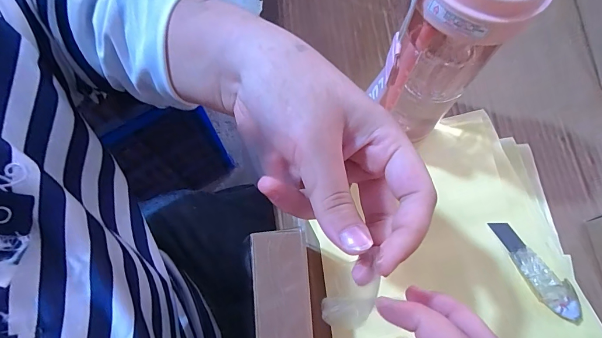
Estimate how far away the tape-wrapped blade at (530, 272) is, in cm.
30.6
